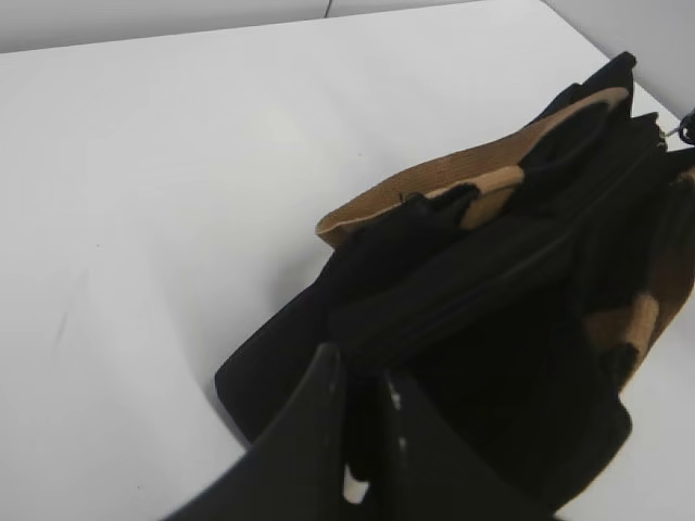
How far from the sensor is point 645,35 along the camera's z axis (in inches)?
29.78

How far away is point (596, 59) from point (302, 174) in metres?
0.509

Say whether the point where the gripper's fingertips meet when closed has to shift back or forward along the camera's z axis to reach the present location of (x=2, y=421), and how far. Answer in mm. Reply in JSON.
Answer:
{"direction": "forward", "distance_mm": 141}

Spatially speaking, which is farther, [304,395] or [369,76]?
[369,76]

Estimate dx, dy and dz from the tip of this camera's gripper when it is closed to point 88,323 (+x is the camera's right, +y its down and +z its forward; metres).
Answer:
(-0.150, 0.012, 0.181)

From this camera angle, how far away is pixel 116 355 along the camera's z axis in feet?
0.976

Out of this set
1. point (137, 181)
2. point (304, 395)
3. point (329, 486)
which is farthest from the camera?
point (137, 181)

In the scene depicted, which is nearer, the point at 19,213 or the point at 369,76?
the point at 19,213

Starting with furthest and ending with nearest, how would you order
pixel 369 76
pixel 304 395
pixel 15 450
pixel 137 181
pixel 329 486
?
pixel 369 76
pixel 137 181
pixel 15 450
pixel 304 395
pixel 329 486

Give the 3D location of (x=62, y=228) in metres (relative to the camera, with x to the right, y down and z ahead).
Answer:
(-0.175, -0.010, 0.326)

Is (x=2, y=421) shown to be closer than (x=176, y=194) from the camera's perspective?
Yes

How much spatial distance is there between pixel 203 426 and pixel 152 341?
57mm

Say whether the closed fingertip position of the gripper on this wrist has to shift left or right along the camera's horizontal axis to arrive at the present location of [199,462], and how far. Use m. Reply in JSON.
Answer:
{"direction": "left", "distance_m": 0.082}

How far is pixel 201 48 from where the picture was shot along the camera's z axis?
18.08 inches

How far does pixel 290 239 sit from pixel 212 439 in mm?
145

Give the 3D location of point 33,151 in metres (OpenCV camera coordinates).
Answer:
(-0.205, -0.061, 0.347)

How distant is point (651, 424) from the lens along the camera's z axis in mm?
406

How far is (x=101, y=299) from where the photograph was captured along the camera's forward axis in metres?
0.312

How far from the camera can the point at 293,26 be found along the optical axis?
0.522 m

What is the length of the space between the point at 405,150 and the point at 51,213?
0.934ft

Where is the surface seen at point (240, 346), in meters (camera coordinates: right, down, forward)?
(-0.064, 0.059, 0.310)

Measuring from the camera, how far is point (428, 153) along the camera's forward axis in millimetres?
489

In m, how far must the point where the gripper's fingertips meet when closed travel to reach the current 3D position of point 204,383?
0.210

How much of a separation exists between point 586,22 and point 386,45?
1.316 ft

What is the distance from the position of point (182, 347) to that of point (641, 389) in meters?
0.348

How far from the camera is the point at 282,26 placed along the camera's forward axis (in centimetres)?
51.6

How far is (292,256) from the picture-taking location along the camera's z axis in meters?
0.374
